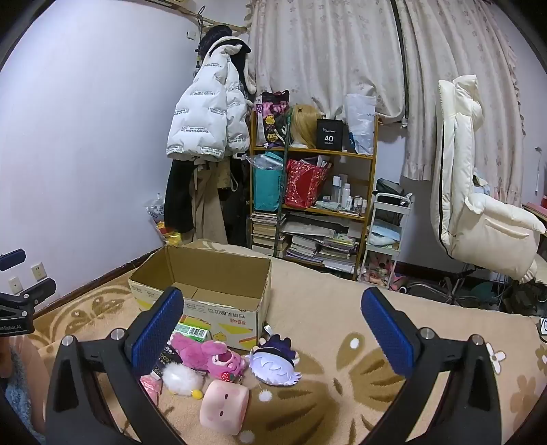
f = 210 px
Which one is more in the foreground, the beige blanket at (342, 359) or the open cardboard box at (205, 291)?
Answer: the beige blanket
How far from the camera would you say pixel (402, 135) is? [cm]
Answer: roughly 102.4 centimetres
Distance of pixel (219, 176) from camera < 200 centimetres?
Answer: yes
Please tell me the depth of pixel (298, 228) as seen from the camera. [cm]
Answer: roughly 123.0 centimetres
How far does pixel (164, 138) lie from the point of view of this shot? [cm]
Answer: roughly 121.1 centimetres
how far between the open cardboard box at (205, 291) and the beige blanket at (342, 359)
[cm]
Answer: roughly 32.8 centimetres
